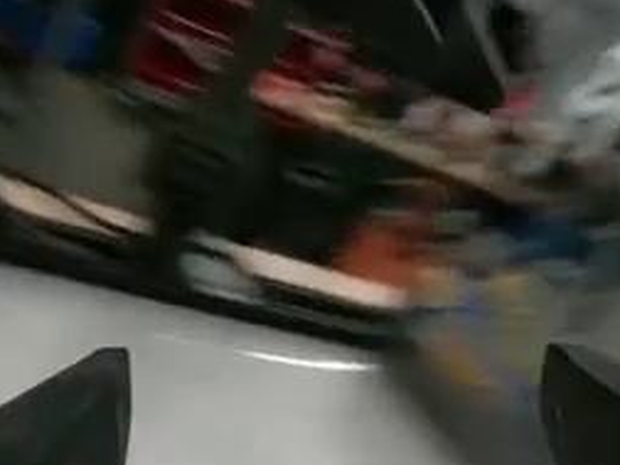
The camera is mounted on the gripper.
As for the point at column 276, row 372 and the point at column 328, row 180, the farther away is the point at column 328, row 180.
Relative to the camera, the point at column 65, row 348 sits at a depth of 51.6 centimetres.
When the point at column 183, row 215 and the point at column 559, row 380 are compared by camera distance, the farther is the point at column 183, row 215.
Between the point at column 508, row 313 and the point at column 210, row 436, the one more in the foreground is the point at column 210, row 436.
